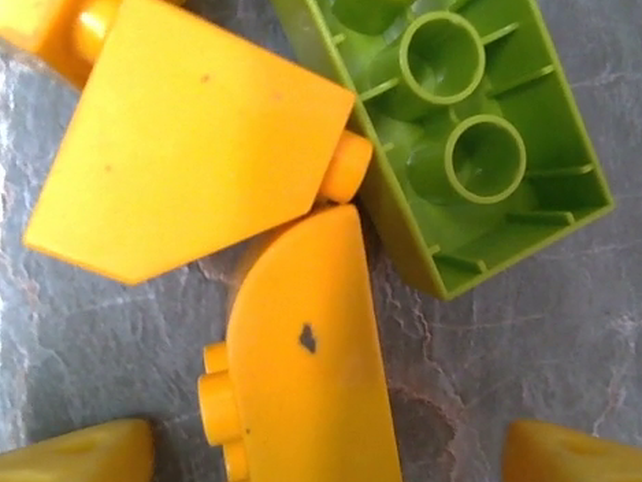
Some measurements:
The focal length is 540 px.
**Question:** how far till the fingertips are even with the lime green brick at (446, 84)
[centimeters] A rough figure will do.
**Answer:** 2

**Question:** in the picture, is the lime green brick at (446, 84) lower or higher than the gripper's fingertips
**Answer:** Higher

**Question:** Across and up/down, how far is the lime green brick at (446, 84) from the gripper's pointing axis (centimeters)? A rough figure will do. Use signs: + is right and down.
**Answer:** [2, -6]

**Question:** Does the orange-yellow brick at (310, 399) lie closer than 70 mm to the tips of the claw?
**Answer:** Yes

